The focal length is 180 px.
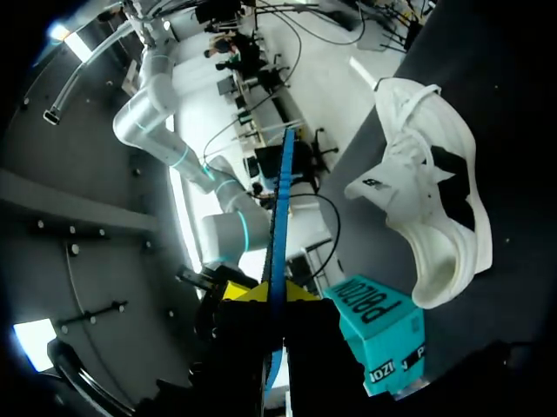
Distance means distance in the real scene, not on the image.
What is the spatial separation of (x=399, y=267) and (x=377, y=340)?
178 mm

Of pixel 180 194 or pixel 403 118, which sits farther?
pixel 180 194

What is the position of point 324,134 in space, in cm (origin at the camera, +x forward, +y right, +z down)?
(220.6, 59.5, -104.0)

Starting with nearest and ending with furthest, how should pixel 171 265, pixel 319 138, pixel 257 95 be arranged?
pixel 319 138 < pixel 171 265 < pixel 257 95

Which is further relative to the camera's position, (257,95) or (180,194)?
(257,95)

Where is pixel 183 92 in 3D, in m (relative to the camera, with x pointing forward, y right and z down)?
(3.633, -2.556, -3.234)

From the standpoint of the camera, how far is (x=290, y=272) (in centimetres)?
272.3

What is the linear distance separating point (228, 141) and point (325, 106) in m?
2.239

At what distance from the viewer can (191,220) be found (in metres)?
3.247

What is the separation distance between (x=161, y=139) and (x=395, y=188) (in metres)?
0.564

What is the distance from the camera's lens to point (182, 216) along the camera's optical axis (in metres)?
2.852

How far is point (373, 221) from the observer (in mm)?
429

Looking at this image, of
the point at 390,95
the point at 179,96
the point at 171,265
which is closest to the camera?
the point at 390,95

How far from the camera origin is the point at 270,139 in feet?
10.118

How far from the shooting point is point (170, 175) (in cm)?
288.5

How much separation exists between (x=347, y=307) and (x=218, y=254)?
0.366 metres

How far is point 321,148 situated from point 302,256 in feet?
5.422

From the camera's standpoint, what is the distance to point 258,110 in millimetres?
3455

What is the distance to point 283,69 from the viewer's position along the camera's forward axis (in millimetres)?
2364

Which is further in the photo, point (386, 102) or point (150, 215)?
point (150, 215)

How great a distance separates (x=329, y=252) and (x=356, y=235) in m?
2.735

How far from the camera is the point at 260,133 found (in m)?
2.896

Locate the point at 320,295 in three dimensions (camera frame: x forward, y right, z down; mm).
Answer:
(2564, 640, 1265)
